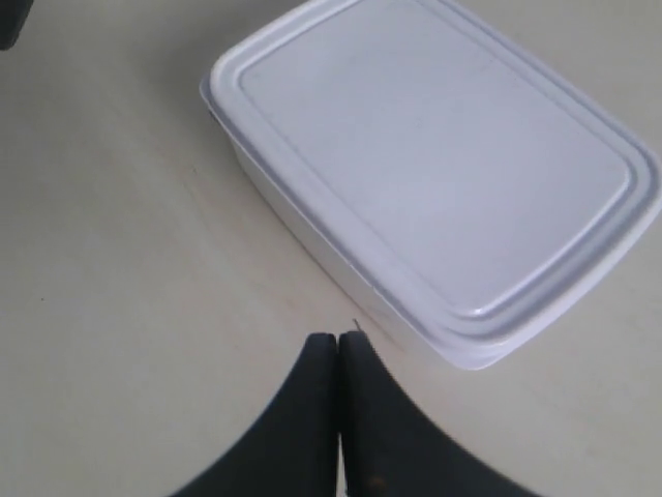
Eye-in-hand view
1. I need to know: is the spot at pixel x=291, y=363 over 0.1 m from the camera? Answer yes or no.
yes
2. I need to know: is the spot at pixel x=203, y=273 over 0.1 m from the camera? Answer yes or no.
yes
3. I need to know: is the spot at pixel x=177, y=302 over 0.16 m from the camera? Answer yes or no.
yes
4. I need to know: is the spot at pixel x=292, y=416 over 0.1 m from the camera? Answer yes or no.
no
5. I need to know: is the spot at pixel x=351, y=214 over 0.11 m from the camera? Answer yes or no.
yes
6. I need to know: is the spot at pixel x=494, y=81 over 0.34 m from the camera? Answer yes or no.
no
